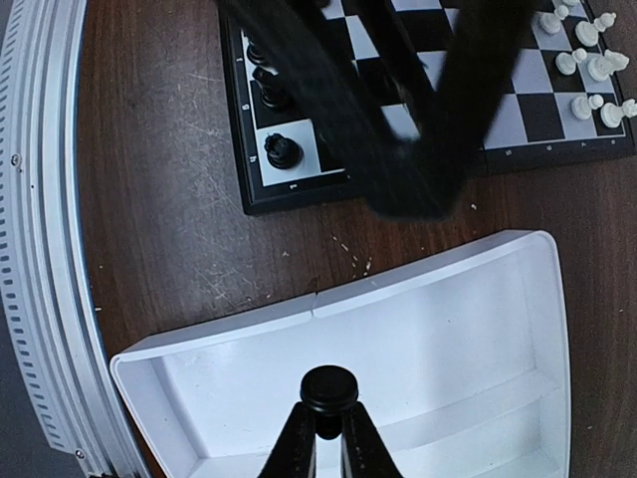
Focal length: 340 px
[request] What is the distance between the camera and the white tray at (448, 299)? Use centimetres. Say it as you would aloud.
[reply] nineteen centimetres
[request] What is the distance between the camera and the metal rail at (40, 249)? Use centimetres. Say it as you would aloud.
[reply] twenty-one centimetres
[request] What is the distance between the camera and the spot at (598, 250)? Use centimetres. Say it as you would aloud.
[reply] nineteen centimetres
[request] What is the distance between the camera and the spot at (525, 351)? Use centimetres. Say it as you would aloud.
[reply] nineteen centimetres
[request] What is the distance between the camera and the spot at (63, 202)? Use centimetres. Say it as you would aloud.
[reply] twenty-one centimetres
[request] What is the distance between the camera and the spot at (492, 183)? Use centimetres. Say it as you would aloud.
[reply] nineteen centimetres
